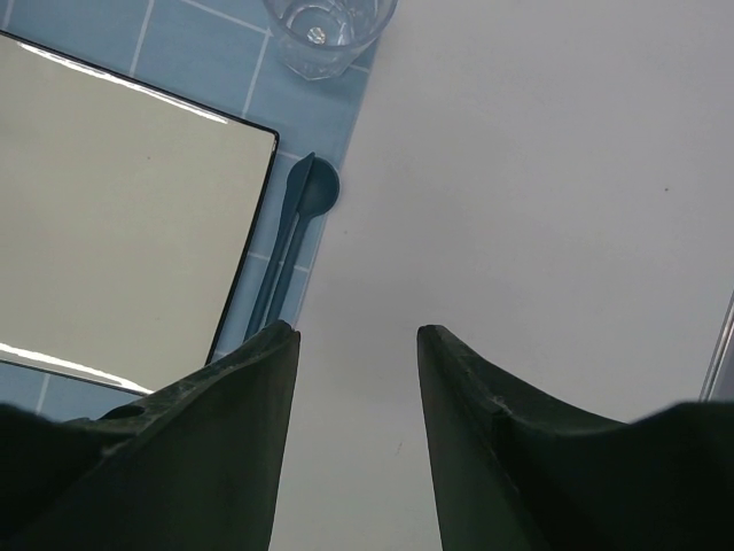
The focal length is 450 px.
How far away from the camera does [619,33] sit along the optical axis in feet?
1.292

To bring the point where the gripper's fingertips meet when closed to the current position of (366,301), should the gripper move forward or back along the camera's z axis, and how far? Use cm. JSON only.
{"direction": "forward", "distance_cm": 22.5}

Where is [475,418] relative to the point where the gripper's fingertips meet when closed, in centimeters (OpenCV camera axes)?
(2.2, 0.7, -7.0)

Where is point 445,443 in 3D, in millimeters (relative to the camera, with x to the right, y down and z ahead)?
(19, 40, 106)

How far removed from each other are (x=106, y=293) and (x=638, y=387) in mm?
483

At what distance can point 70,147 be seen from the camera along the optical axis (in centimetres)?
31.2

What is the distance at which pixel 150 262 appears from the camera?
1.084 ft

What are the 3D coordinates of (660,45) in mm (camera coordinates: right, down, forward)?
(268, -205, 403)

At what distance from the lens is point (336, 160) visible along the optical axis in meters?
0.357

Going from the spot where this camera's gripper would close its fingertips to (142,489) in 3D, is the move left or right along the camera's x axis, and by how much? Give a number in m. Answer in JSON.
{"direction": "left", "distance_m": 0.024}

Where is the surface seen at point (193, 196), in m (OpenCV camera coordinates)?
(-0.125, -0.055, 0.329)

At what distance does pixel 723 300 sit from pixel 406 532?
388mm

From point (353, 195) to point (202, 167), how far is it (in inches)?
4.58

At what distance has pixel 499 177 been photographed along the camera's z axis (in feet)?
1.267

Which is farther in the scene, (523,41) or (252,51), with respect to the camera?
(523,41)

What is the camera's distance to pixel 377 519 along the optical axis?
398 millimetres

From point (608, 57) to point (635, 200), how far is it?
0.426 ft

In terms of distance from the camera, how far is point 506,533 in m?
0.070

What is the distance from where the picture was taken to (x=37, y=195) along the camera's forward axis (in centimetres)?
31.1

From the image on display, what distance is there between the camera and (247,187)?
0.332 metres

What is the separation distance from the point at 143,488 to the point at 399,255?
0.330 metres

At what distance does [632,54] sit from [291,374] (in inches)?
17.00

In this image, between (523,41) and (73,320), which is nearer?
(73,320)

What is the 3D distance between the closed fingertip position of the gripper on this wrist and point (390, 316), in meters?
0.233

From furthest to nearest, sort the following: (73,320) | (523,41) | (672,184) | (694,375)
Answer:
(694,375), (672,184), (523,41), (73,320)

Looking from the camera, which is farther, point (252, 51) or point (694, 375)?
point (694, 375)

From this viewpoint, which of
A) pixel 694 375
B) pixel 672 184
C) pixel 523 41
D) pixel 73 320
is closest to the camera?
pixel 73 320
